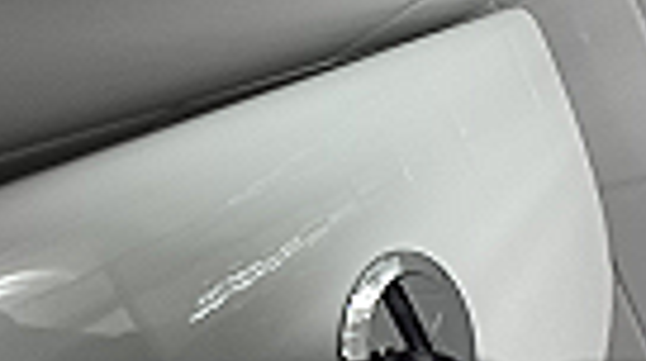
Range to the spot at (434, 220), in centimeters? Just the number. 16.4
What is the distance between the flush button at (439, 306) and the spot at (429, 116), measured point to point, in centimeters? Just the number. 7.9
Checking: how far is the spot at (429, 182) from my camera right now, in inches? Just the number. 6.6
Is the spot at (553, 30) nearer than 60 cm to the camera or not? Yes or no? yes
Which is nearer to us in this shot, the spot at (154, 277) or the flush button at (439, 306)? spot at (154, 277)
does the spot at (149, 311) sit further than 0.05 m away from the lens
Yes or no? yes
